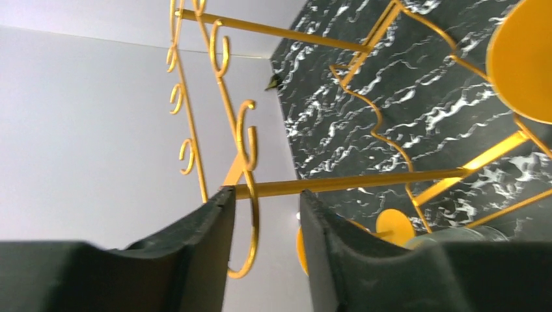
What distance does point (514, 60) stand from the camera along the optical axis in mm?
188

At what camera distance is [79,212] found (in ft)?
1.724

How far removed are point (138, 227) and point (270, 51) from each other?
0.580m

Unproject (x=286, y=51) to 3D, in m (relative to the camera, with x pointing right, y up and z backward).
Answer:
(0.042, 0.286, -0.749)

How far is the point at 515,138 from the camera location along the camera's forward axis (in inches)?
12.25

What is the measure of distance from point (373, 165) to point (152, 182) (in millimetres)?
447

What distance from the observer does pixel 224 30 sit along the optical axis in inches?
27.77

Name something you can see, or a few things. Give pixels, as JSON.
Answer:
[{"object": "gold wine glass rack", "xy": [358, 180]}]

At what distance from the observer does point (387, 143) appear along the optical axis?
0.468 meters

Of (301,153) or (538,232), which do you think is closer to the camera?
(538,232)

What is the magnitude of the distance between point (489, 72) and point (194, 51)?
703 millimetres

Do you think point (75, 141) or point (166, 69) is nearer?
point (75, 141)

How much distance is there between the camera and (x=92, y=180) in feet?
1.812

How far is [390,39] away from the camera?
1.485ft

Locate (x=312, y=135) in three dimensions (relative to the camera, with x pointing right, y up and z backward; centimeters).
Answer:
(9.8, 5.4, -65.8)

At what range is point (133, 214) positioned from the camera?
560 millimetres

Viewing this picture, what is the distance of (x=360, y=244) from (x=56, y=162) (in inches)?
25.11

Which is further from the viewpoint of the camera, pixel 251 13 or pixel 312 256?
pixel 251 13
